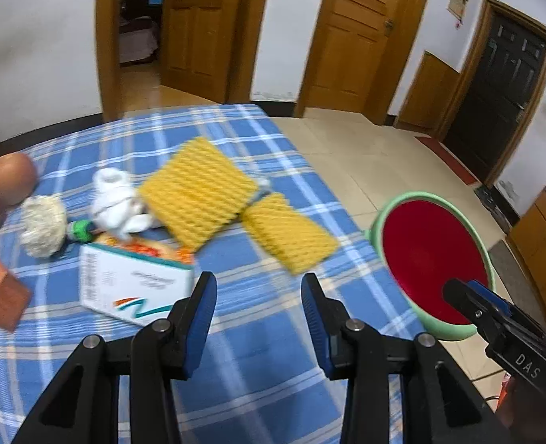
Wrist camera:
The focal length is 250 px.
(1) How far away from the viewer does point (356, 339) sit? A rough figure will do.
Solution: 7 centimeters
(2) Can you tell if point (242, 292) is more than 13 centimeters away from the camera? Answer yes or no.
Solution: Yes
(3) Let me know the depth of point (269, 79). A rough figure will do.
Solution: 143 centimeters
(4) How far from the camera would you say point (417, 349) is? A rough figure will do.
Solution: 6 centimeters
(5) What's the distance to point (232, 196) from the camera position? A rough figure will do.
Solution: 21 centimeters
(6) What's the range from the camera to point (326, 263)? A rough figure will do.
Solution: 23 centimeters
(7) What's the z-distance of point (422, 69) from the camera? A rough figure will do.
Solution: 164 centimeters
